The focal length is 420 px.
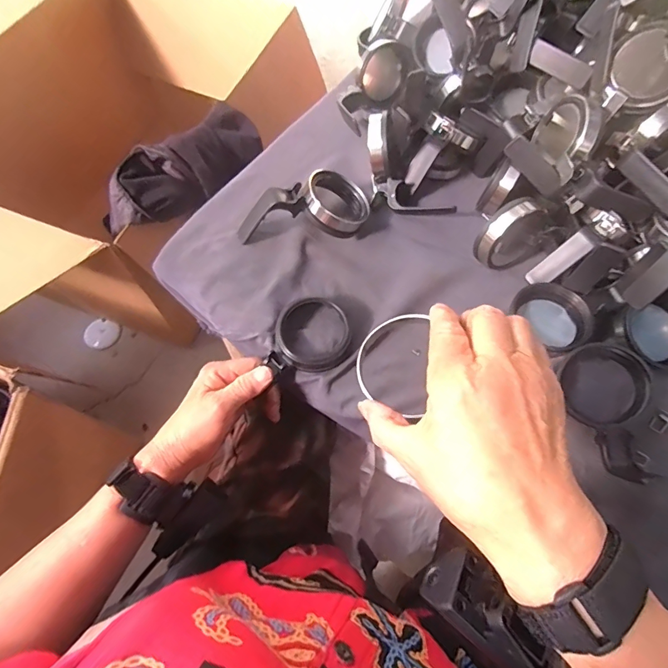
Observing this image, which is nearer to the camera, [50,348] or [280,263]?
[280,263]

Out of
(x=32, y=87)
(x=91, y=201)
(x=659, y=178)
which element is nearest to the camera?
(x=659, y=178)

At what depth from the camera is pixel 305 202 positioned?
15.99 inches

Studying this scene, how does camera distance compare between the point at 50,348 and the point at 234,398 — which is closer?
the point at 234,398

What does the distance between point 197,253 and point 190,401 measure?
0.162 metres

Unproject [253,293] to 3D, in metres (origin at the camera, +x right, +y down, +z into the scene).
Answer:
(-0.080, -0.041, 0.414)

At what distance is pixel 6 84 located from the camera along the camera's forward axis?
2.637ft

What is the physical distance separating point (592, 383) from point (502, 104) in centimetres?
32.5

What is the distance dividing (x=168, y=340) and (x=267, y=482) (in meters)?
0.584

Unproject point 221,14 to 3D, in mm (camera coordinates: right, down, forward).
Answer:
(-321, -911, 1185)

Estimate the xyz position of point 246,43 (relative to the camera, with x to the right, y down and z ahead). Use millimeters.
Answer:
(-266, -886, 1271)

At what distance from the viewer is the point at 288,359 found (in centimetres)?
38.3

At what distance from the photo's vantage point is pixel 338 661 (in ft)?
0.831

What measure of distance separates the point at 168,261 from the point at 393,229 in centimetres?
23.8

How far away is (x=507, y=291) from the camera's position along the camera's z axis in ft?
1.355

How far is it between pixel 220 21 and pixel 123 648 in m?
1.451

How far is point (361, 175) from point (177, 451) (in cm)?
35.6

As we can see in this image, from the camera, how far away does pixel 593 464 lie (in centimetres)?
34.3

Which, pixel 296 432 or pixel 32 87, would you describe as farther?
pixel 32 87

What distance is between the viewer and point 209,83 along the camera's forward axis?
1.235 m

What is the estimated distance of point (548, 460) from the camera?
197 millimetres

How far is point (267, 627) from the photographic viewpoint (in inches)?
10.86

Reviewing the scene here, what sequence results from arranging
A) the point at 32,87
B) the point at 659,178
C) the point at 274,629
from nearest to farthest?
1. the point at 274,629
2. the point at 659,178
3. the point at 32,87
